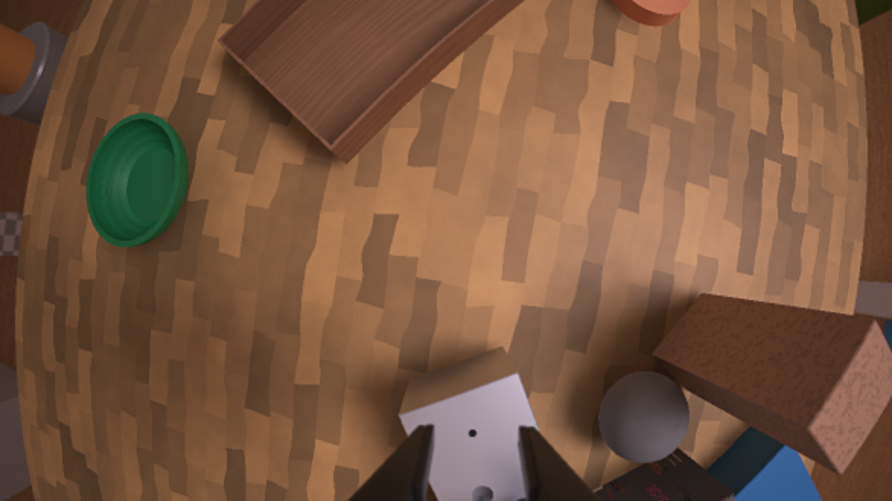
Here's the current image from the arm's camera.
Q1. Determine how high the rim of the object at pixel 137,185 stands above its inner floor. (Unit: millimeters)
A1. 27 millimeters.

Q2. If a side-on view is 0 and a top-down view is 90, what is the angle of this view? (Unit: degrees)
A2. 89 degrees.

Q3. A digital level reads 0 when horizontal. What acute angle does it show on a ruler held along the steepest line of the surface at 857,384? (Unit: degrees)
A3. 0 degrees.

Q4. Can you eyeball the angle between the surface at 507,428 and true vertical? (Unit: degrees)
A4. 90 degrees.

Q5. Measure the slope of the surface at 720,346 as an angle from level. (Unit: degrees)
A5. 90 degrees.

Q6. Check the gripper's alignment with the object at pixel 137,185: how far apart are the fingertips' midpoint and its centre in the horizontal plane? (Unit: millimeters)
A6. 239 millimeters.

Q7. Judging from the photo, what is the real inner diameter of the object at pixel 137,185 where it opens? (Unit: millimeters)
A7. 79 millimeters.

